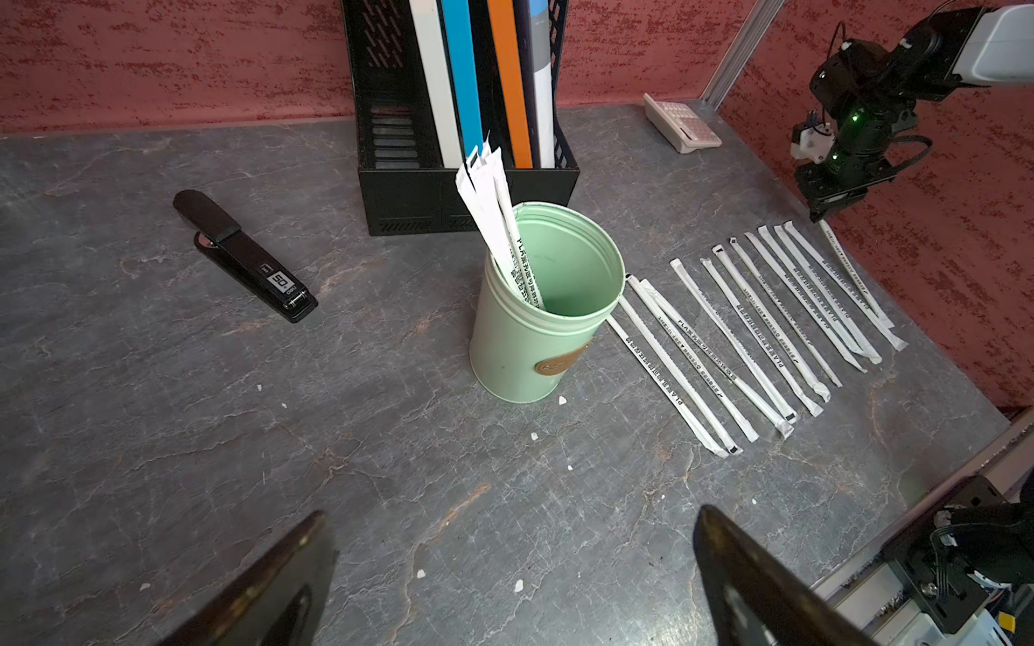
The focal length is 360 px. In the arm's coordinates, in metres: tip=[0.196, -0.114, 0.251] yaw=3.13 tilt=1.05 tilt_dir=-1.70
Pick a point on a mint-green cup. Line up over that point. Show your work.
Mint-green cup: at (525, 342)
Where the gripper would land: (457, 553)
Offset right in the picture ~ 0.035 m
Offset up in the picture ~ 0.124 m
Picture right, in the arm's axes = (cos(yaw), sin(yaw)) = (cos(3.13), sin(3.13)) = (-1.000, 0.012)
Picture up, in the arm's axes = (-sin(yaw), cos(yaw)) = (-0.012, -1.000)
Move = offset right * picture right + offset up * picture up = 0.035 * (-1.000, 0.012) + 0.124 * (-0.012, -1.000) = (-0.036, -0.124) m
Target = tip + move = (0.196, -0.114) + (-0.036, -0.124) = (0.160, -0.238) m
Length of the move = sqrt((-0.036)**2 + (-0.124)**2) = 0.129 m
Lined up already (within 0.02 m)? 0.129 >= 0.02, so no
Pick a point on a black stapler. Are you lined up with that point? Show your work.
Black stapler: at (224, 243)
Where the gripper would land: (457, 553)
Offset right in the picture ~ -0.241 m
Offset up in the picture ~ 0.234 m
Picture right, in the arm's axes = (cos(yaw), sin(yaw)) = (cos(3.13), sin(3.13)) = (-1.000, 0.012)
Picture up, in the arm's axes = (-sin(yaw), cos(yaw)) = (-0.012, -1.000)
Move = offset right * picture right + offset up * picture up = -0.241 * (-1.000, 0.012) + 0.234 * (-0.012, -1.000) = (0.238, -0.237) m
Target = tip + move = (0.196, -0.114) + (0.238, -0.237) = (0.434, -0.351) m
Length of the move = sqrt(0.238**2 + (-0.237)**2) = 0.336 m
Lined up (within 0.02 m)? 0.336 >= 0.02, so no
